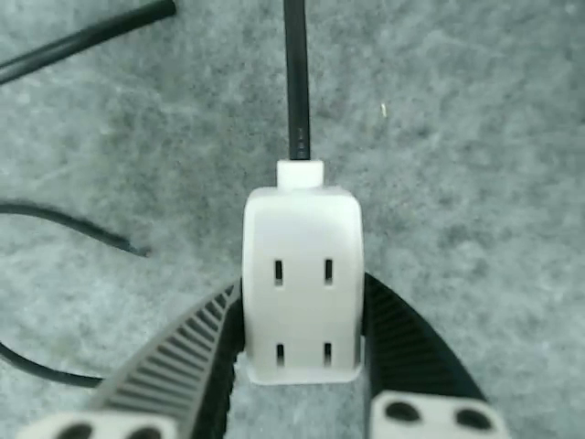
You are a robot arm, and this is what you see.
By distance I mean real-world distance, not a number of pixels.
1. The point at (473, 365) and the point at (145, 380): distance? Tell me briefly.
It's about 5.4 inches.
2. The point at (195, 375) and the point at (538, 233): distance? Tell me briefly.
It's about 4.9 inches.
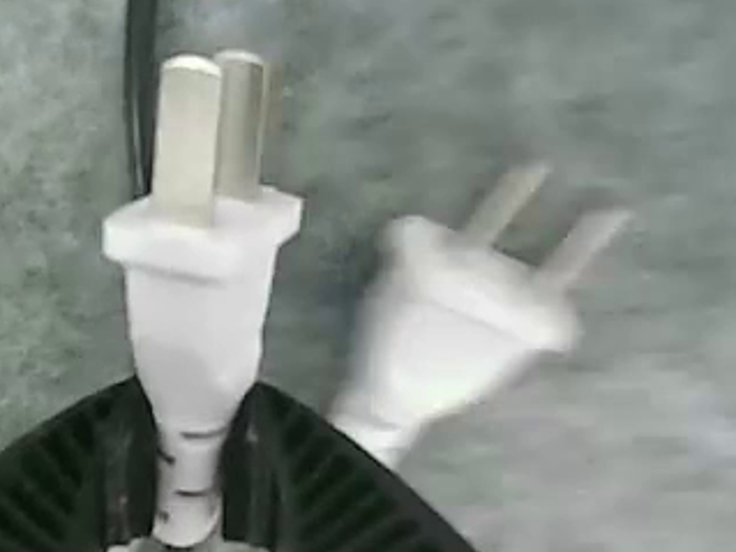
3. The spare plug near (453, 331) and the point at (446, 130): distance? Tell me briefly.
It's about 1.1 inches.
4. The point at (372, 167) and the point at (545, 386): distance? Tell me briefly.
It's about 1.8 inches.
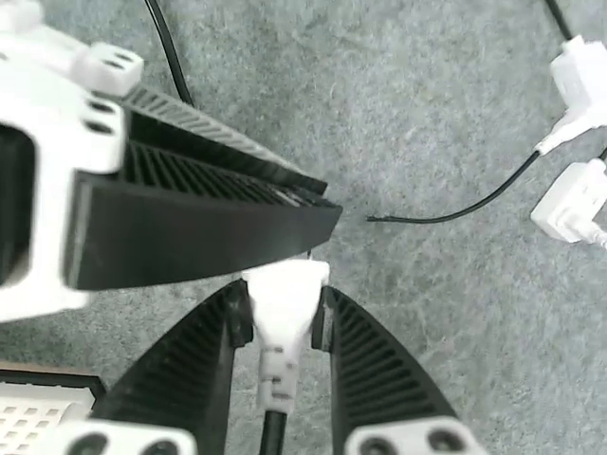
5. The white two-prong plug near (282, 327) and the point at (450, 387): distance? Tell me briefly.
It's about 9.4 inches.
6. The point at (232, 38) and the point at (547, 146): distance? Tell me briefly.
It's about 8.4 inches.
